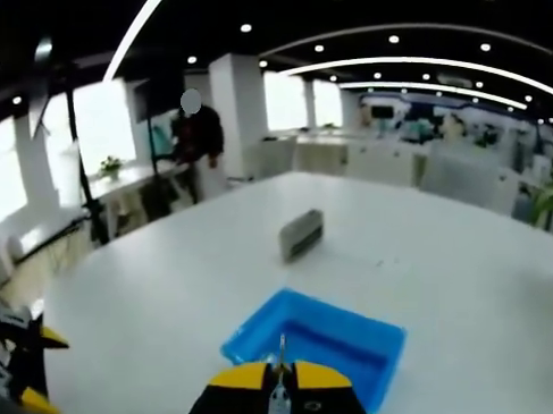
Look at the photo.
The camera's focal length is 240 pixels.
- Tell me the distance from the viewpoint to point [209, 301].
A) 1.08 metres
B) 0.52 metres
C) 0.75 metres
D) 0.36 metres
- D)
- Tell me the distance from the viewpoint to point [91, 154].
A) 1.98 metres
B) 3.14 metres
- B)
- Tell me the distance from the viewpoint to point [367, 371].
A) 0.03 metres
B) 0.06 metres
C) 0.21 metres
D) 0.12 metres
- C)
